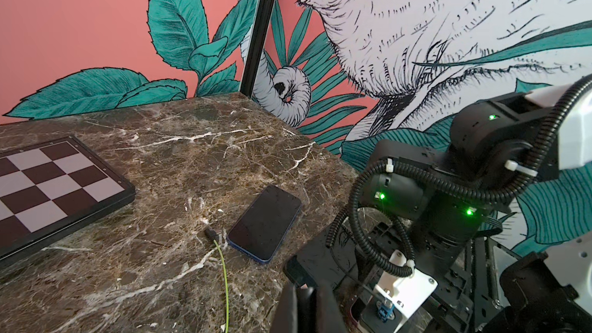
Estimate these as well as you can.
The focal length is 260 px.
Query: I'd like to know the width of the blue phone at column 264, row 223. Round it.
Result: Best guess: 3 inches.
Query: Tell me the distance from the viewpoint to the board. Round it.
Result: 12 inches from the camera.
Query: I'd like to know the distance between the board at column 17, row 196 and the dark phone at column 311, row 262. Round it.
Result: Straight line: 14 inches.
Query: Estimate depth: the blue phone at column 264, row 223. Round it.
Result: Depth: 16 inches.
